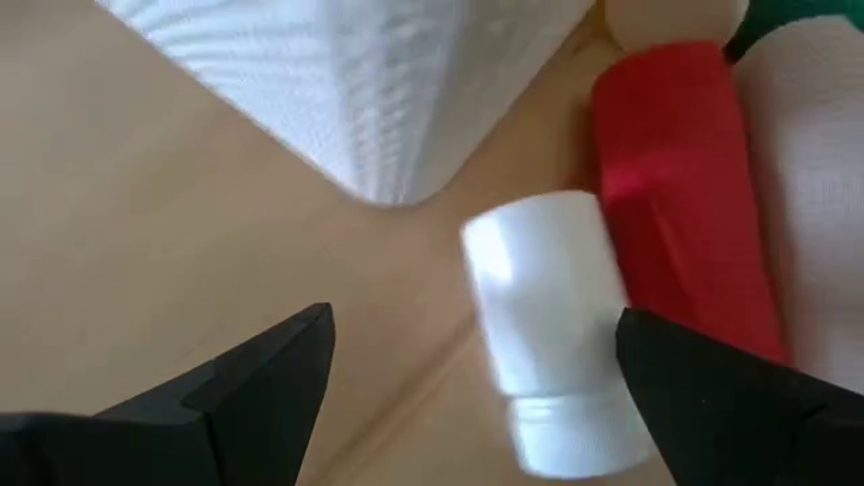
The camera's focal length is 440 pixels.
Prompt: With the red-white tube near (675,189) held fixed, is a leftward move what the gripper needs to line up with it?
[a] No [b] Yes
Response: [a] No

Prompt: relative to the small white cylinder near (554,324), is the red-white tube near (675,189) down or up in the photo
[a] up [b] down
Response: [a] up

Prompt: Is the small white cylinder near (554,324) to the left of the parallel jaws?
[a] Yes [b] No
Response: [b] No

